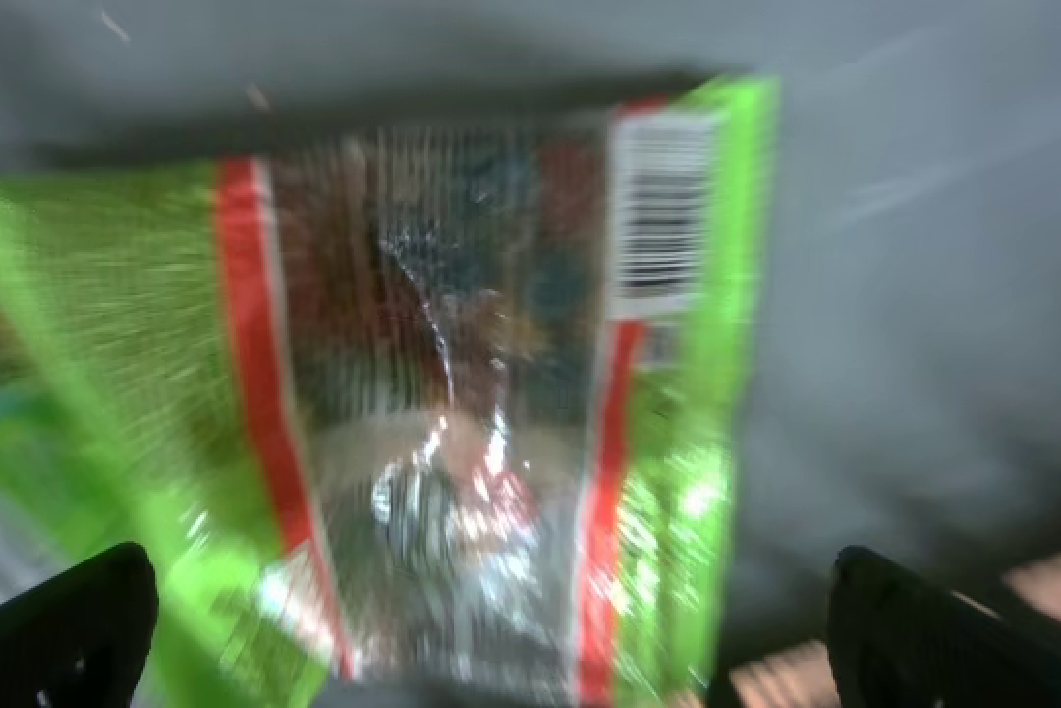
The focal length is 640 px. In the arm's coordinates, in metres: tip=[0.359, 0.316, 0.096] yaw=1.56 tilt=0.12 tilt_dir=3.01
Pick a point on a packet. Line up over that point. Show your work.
Packet: at (376, 341)
Where the gripper would land: (476, 433)
Offset right in the picture ≈ -0.021 m
Offset up in the picture ≈ 0.020 m
Picture right, in the arm's axes = (cos(yaw), sin(yaw)) = (cos(1.56), sin(1.56)) = (0.011, 1.000)
Picture up, in the arm's axes = (-sin(yaw), cos(yaw)) = (-1.000, 0.011)
Move = offset right · picture right + offset up · picture up = -0.021 · (0.011, 1.000) + 0.020 · (-1.000, 0.011) = (-0.020, -0.021) m
Target = tip + move = (0.359, 0.316) + (-0.020, -0.021) = (0.339, 0.295) m
Distance to move = √((-0.020)² + (-0.021)²) = 0.029 m
Lined up before the move (within 0.02 m)? 0.029 ≥ 0.02, so no
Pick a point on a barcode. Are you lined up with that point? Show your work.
Barcode: at (665, 140)
Where the gripper would land: (476, 433)
Offset right in the picture ≈ 0.036 m
Offset up in the picture ≈ 0.062 m
Picture right, in the arm's axes = (cos(yaw), sin(yaw)) = (cos(1.56), sin(1.56)) = (0.011, 1.000)
Picture up, in the arm's axes = (-sin(yaw), cos(yaw)) = (-1.000, 0.011)
Move = offset right · picture right + offset up · picture up = 0.036 · (0.011, 1.000) + 0.062 · (-1.000, 0.011) = (-0.062, 0.037) m
Target = tip + move = (0.359, 0.316) + (-0.062, 0.037) = (0.297, 0.353) m
Distance to move = √((-0.062)² + 0.037²) = 0.072 m
Lined up (within 0.02 m)? 0.072 ≥ 0.02, so no
